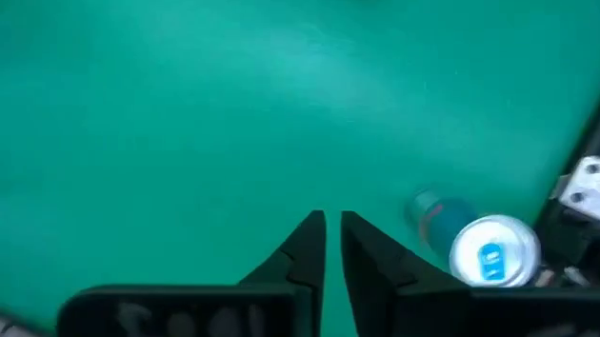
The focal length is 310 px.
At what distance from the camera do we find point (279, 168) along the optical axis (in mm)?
335

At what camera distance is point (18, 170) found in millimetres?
363

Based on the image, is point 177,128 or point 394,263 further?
point 177,128

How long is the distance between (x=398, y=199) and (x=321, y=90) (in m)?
0.139

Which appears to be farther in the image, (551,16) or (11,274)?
(11,274)

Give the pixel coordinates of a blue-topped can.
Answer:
(492, 252)

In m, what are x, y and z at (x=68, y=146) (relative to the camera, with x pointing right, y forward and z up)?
(-0.268, 0.356, 0.026)

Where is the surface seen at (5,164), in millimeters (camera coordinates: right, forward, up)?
(-348, 364, 5)

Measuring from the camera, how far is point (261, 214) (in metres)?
0.340

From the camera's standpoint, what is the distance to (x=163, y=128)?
34.5cm

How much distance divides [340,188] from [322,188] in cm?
1.9

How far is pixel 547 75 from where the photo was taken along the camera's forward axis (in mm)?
305

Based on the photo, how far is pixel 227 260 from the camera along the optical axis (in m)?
0.347

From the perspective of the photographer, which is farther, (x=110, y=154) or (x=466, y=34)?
(x=110, y=154)

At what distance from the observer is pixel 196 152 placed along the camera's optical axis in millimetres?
343

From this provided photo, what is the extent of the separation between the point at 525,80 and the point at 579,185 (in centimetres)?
11.3

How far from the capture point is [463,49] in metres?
0.310

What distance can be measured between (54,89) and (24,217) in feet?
0.515
